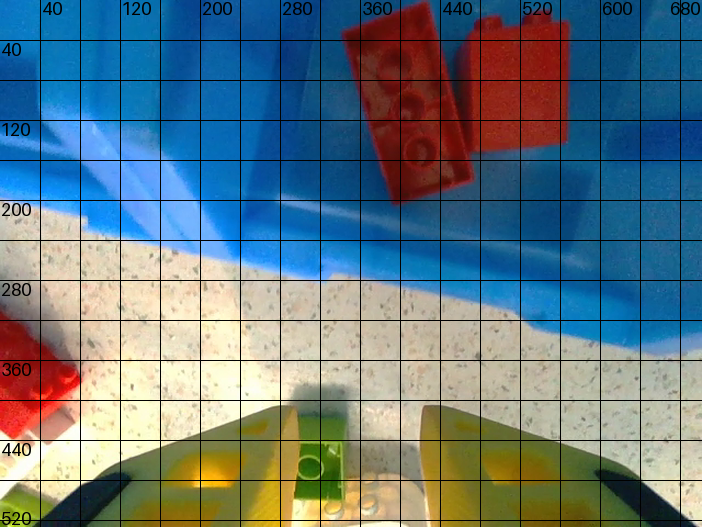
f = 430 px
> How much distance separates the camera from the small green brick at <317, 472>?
19.6 cm
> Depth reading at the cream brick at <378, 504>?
19.3 cm
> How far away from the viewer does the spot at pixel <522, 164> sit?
17.6 cm
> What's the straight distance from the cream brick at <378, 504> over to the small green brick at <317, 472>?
3.1 cm
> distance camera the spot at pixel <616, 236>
15.0 cm
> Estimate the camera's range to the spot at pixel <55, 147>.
16.0 cm
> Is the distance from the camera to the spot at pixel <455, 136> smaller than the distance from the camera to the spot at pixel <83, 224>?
Yes
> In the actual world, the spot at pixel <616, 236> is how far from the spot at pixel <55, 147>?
20.9 cm
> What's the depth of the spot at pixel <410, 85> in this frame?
15.3 cm
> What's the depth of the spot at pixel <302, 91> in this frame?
17.5 cm
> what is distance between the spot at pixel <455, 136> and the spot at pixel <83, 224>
17.1 cm
